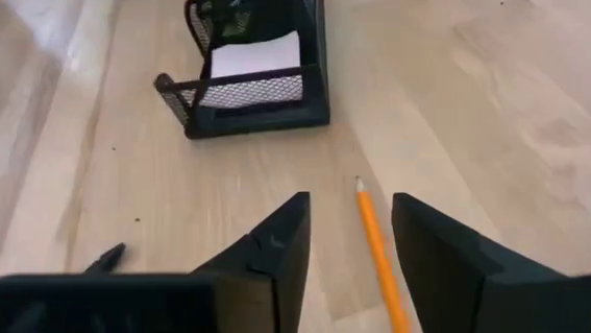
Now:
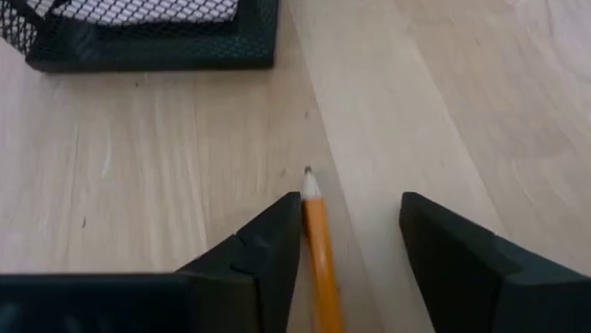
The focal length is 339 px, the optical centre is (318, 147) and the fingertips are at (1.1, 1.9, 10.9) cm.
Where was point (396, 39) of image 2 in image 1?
[401, 103]
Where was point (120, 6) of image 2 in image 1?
[233, 98]
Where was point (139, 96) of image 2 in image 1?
[251, 147]
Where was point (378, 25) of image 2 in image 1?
[390, 96]
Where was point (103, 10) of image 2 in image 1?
[224, 101]
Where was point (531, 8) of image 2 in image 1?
[481, 75]
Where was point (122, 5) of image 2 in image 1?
[234, 98]
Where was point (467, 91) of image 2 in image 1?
[448, 127]
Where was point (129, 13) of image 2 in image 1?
[239, 101]
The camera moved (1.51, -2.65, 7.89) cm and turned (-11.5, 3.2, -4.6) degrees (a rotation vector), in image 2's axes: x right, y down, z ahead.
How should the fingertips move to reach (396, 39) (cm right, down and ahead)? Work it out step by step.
In image 1: (401, 103)
Lens distortion: small
Without the rotation = (401, 103) rotated by (11.5, -3.2, 4.6) degrees = (391, 39)
Parallax in x = 391 - 396 = -5 px, too small to triangulate
Depth: about 12.8 cm
Right of the camera = (x - centre x) * depth / focal length = (396 - 318) * 12.8 / 339 = 2.9 cm
Down from the camera = (y - centre y) * depth / focal length = (39 - 147) * 12.8 / 339 = -4.1 cm
From the fingertips = (right, down, depth) - fingertips = (2.9, -4.1, 12.8) - (1.1, 1.9, 10.9) = (1.8, -6.0, 1.9) cm
Between the fingers? no
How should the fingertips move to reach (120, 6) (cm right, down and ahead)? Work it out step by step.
In image 1: (233, 98)
Lens distortion: small
Without the rotation = (233, 98) rotated by (11.5, -3.2, 4.6) degrees = (215, 16)
Parallax in x = 215 - 120 = 95 px
Pixels from centre = 215 - 318 = -103 px
Depth = (focal length * move right - pixels from centre * move ahead) / parallax = (339 * 1.51 - (-103) * 7.89) / 95 = (511.89 - (-812.67)) / 95 = 1324.56 / 95 = 13.9 cm
Right of the camera = (x - centre x) * depth / focal length = (120 - 318) * 13.9 / 339 = -8.1 cm
Down from the camera = (y - centre y) * depth / focal length = (6 - 147) * 13.9 / 339 = -5.8 cm
From the fingertips = (right, down, depth) - fingertips = (-8.1, -5.8, 13.9) - (1.1, 1.9, 10.9) = (-9.2, -7.7, 3.0) cm
Between the fingers? no
